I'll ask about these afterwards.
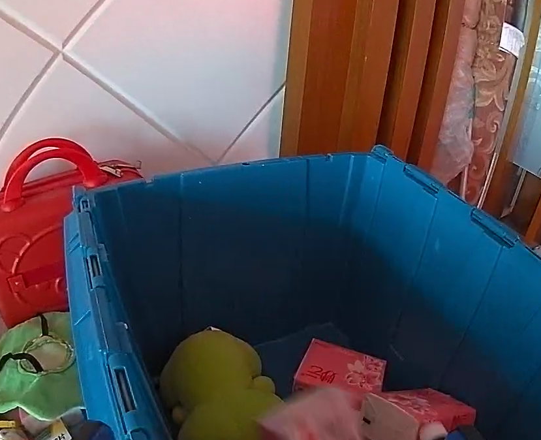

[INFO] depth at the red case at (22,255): 20.4 in
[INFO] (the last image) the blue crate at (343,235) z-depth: 23.4 in
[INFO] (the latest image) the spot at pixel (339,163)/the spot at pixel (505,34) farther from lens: the spot at pixel (505,34)
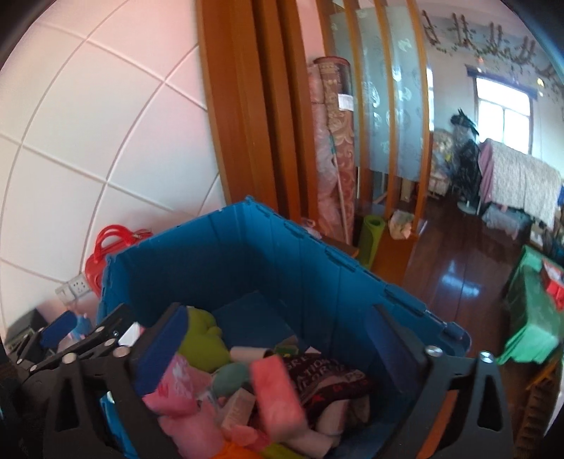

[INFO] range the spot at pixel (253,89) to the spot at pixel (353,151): 28.2 in
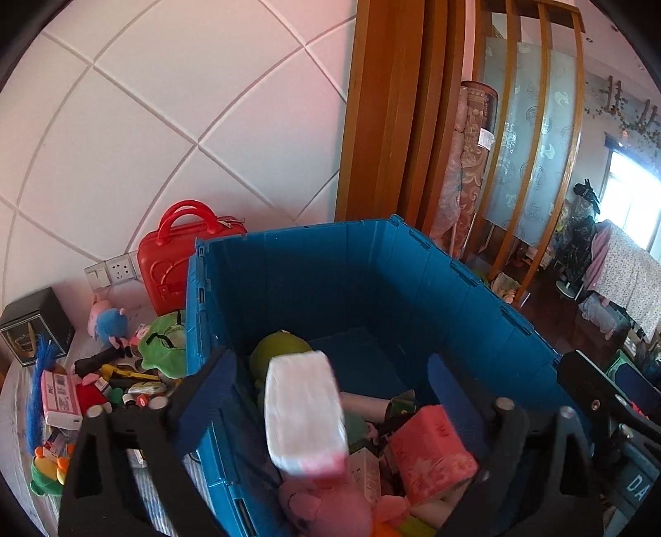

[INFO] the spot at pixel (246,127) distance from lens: 23.0 in
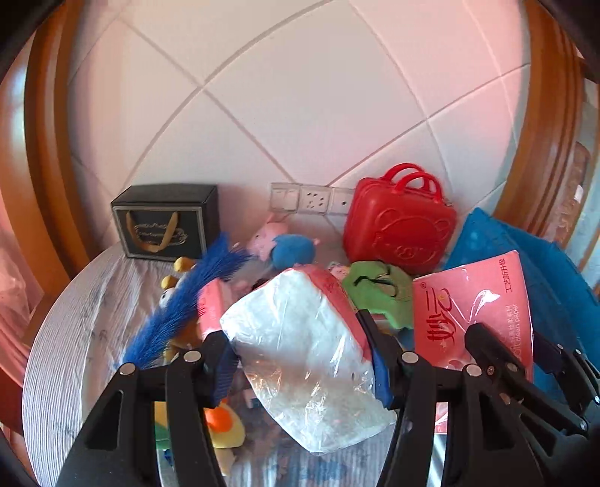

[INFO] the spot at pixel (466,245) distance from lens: 14.0 in
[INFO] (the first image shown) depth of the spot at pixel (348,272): 24.2 in
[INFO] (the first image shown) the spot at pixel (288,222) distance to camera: 21.4 in
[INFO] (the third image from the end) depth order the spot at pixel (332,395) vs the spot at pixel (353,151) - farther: the spot at pixel (353,151)
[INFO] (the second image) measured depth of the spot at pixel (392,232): 51.2 in
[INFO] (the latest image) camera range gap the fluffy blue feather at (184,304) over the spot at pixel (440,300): 7.4 in
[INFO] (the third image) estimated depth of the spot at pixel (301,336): 23.7 in
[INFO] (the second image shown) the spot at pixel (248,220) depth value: 22.5 in
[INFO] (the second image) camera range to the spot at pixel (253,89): 26.6 in
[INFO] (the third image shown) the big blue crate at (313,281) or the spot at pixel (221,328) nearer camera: the spot at pixel (221,328)
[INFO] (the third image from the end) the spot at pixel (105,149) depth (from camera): 20.7 in
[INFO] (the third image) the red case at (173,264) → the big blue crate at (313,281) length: 13.3 in
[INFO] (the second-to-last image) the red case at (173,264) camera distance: 20.4 in
